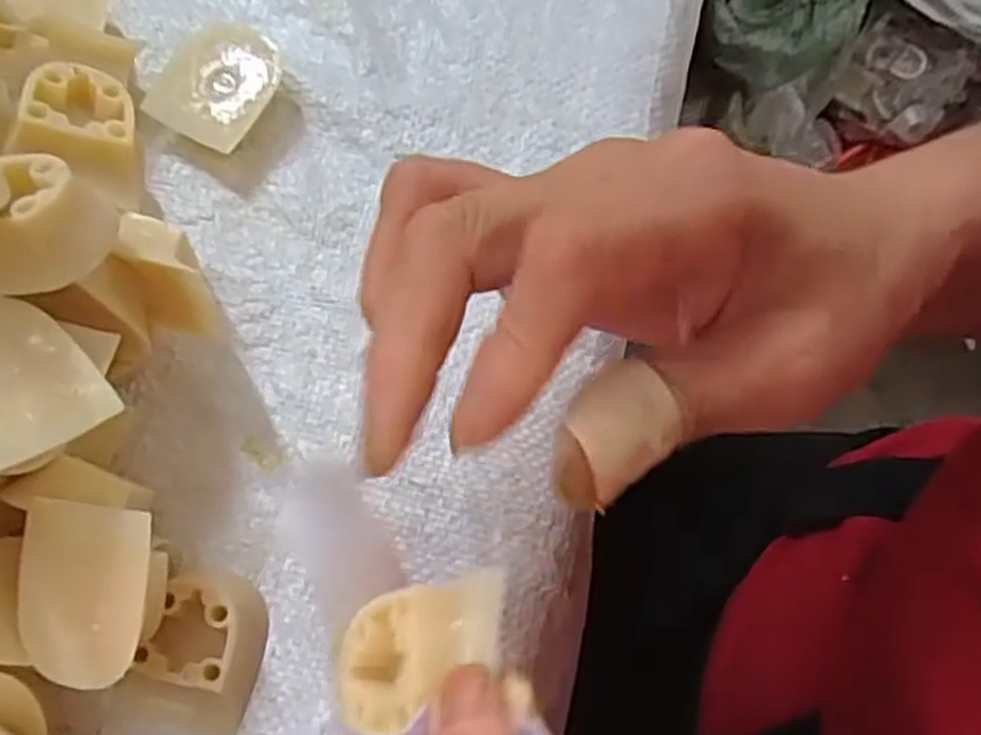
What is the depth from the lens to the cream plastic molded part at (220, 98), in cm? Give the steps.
Opposite edges: (255, 30), (179, 137)
True size across the line of sight ≈ 4.8 cm
Apparent size = √((255 − 179)² + (137 − 30)²) = 131 px
Focal length ≈ 880 px
Depth = focal length × true size / apparent size = 880 × 4.8 / 131 = 32.2 cm
